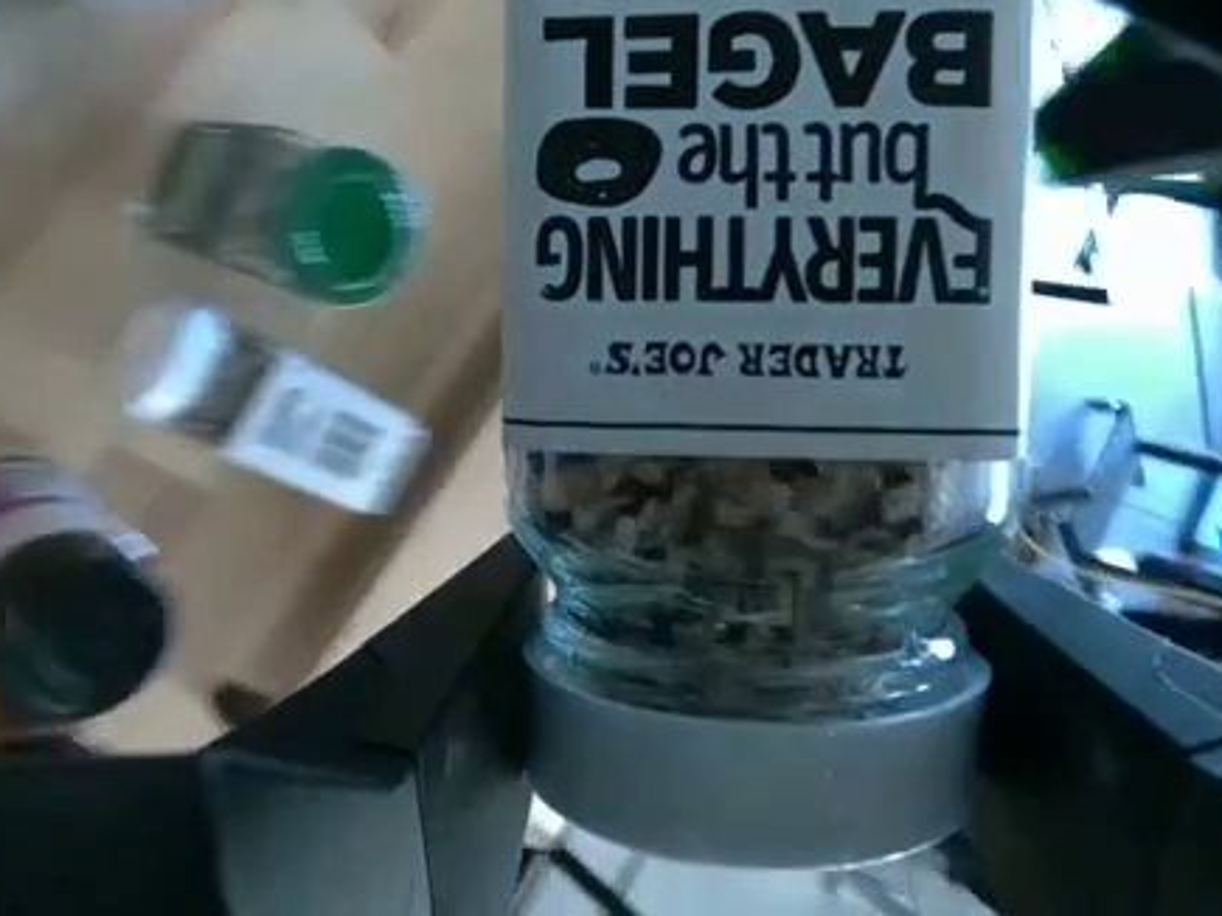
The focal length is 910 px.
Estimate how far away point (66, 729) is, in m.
0.24
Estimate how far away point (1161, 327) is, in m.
3.02
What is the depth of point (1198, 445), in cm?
321.7
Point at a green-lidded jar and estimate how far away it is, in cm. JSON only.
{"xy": [301, 212], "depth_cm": 24.3}
